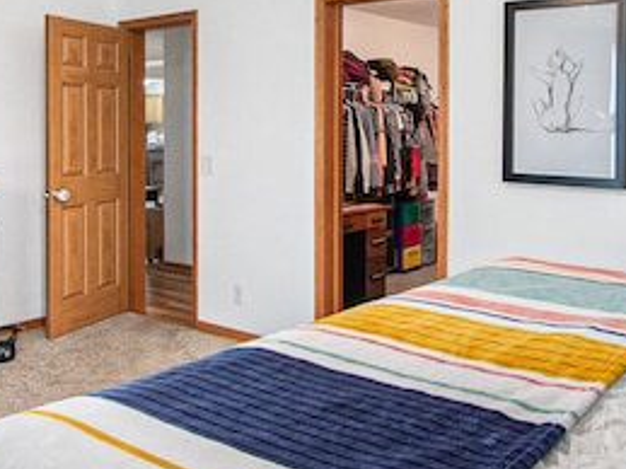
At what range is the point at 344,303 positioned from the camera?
452 cm

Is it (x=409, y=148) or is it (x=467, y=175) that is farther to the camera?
(x=409, y=148)

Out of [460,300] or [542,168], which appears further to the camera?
[542,168]

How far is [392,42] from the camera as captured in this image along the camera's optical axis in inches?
258

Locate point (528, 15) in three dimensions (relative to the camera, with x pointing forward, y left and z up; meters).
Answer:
(2.88, -0.94, 0.95)

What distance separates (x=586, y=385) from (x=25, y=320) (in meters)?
4.05

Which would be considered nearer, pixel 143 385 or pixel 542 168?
pixel 143 385

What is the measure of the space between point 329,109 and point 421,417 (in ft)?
9.02

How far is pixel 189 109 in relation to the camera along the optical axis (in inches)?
244

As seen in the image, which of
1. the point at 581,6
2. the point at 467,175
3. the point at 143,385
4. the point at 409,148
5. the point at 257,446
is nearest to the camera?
the point at 257,446

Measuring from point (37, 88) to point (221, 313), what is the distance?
1.81 m

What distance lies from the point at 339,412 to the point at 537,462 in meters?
0.32

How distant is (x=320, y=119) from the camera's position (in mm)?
3720

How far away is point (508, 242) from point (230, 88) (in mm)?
1936

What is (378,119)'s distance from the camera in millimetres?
5157

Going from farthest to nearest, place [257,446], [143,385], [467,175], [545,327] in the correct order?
1. [467,175]
2. [545,327]
3. [143,385]
4. [257,446]

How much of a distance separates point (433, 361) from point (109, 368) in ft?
9.48

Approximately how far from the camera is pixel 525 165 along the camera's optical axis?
9.81ft

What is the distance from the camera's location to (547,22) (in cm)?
283

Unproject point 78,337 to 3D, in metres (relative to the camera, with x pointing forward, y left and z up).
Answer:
(4.54, 1.37, -0.58)

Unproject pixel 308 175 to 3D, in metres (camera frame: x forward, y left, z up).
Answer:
(3.84, 0.01, 0.33)

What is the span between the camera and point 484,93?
10.2 ft

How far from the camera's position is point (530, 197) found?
3022 mm
